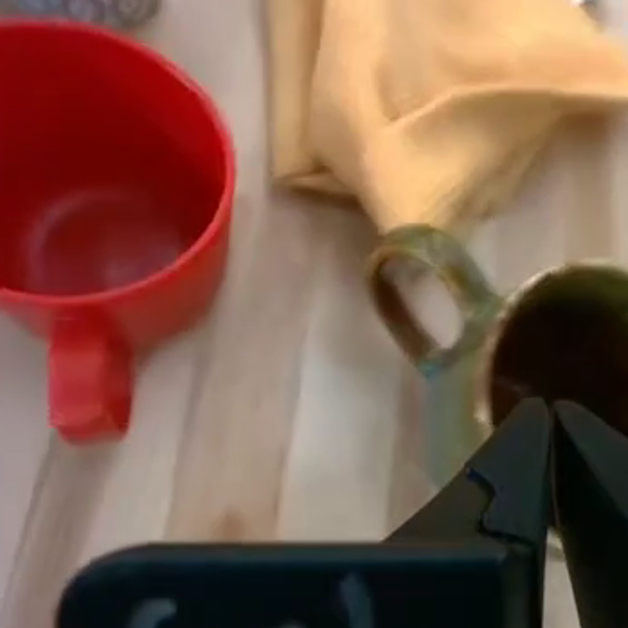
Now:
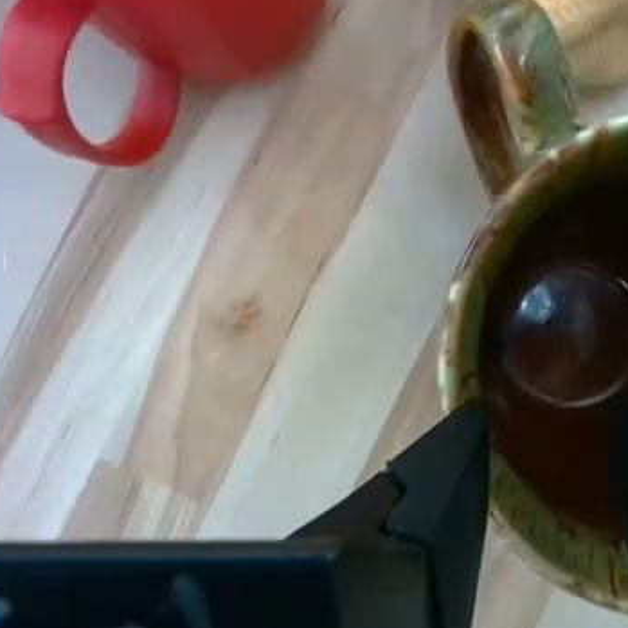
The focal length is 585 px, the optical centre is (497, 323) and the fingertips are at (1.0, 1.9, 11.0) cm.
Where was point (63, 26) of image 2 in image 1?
[99, 343]
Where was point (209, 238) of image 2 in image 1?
[175, 476]
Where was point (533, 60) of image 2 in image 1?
[452, 261]
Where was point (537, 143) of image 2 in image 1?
[474, 311]
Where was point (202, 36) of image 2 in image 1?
[155, 315]
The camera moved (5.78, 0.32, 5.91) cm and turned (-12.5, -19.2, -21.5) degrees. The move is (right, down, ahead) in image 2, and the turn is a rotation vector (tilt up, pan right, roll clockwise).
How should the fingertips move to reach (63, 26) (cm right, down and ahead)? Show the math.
In image 1: (99, 343)
Lens distortion: small
With the camera's turn undone = (99, 343) rotated by (12.5, 19.2, 21.5) degrees = (367, 124)
Shift in x = 367 - 63 = 304 px
Pixels from centre = 367 - 497 = -130 px
Depth = (focal length * move right - pixels from centre * move ahead) / shift = (585 * 5.78 - (-130) * 5.91) / 304 = (3381.3 - (-768.3)) / 304 = 4149.6 / 304 = 13.7 cm
Right of the camera: about -10.3 cm
Down from the camera: about -7.1 cm
From the fingertips = (right, down, depth) - fingertips = (-10.3, -7.1, 13.7) - (1.0, 1.9, 11.0) = (-11.3, -9.0, 2.7) cm
Between the fingers? no
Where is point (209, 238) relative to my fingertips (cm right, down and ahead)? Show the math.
In image 1: (175, 476)
Lens distortion: small
With the camera's turn undone = (175, 476) rotated by (12.5, 19.2, 21.5) degrees = (391, 259)
Shift in x = 391 - 209 = 182 px
Pixels from centre = 391 - 497 = -106 px
Depth = (focal length * move right - pixels from centre * move ahead) / shift = (585 * 5.78 - (-106) * 5.91) / 182 = (3381.3 - (-626.46)) / 182 = 4007.76 / 182 = 22.0 cm
Right of the camera = (x - centre x) * depth / focal length = (209 - 497) * 22.0 / 585 = -10.8 cm
Down from the camera = (y - centre y) * depth / focal length = (238 - 323) * 22.0 / 585 = -3.2 cm
From the fingertips = (right, down, depth) - fingertips = (-10.8, -3.2, 22.0) - (1.0, 1.9, 11.0) = (-11.8, -5.1, 11.0) cm
Between the fingers? no
